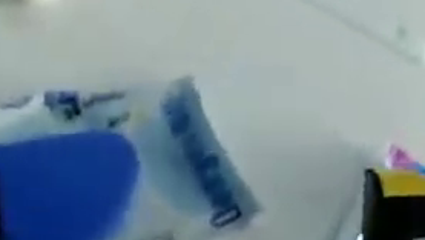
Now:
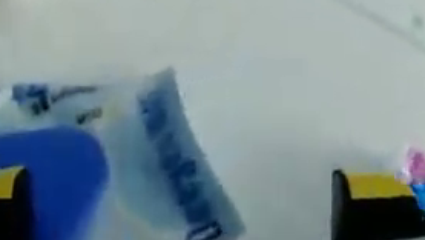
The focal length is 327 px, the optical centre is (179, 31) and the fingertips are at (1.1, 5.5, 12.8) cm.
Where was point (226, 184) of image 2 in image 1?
[244, 174]
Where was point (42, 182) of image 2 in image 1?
[81, 179]
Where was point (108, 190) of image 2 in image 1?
[140, 183]
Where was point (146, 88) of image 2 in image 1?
[168, 94]
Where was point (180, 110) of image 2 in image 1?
[201, 113]
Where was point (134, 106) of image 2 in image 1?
[158, 110]
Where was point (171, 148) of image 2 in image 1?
[194, 146]
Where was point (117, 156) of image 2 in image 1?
[147, 154]
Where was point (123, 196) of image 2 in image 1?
[155, 187]
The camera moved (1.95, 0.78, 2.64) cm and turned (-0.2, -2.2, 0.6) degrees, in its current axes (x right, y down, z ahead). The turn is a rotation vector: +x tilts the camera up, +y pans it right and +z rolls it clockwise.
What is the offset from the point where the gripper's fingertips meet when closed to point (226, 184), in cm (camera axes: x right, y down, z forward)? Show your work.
In image 1: (244, 174)
Lens distortion: too large to triangulate
Depth by eye ≈ 15.0 cm
Right of the camera ≈ 2.4 cm
Down from the camera ≈ 7.7 cm
Offset = (right, down, depth) - fingertips = (2.4, 7.7, 15.0) - (1.1, 5.5, 12.8) = (1.3, 2.2, 2.2) cm
Would closing now pinch that exact spot? no
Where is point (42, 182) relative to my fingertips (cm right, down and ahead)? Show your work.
In image 1: (81, 179)
Lens distortion: too large to triangulate
Depth by eye ≈ 13.4 cm
Right of the camera ≈ -6.5 cm
Down from the camera ≈ 7.2 cm
Offset = (right, down, depth) - fingertips = (-6.5, 7.2, 13.4) - (1.1, 5.5, 12.8) = (-7.6, 1.7, 0.6) cm
Would closing now pinch that exact spot? no
